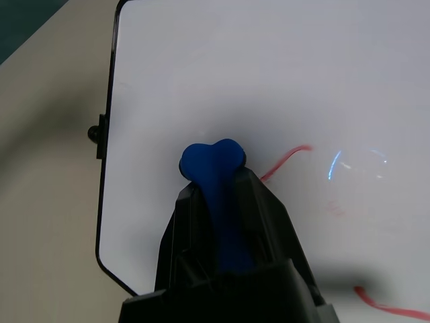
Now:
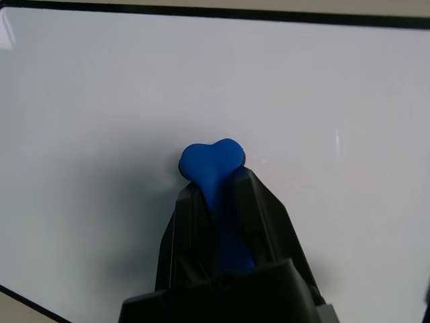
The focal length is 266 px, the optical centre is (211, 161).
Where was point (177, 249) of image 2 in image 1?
on the gripper
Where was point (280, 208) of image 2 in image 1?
on the gripper
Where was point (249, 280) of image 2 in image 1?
on the gripper
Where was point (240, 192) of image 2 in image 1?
on the gripper
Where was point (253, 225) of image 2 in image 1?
on the gripper
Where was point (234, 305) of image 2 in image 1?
on the gripper
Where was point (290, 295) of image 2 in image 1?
on the gripper
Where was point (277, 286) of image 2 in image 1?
on the gripper
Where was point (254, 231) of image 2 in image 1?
on the gripper
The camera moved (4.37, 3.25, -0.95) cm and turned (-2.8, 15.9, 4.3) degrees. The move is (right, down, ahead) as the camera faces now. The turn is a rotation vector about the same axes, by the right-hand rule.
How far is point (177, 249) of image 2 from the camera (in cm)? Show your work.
Same point in image 1: it moves with the camera, so can't triangulate
Depth by eye ≈ 8.8 cm
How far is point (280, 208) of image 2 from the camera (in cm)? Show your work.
Same point in image 1: it moves with the camera, so can't triangulate
Depth by eye ≈ 10.0 cm
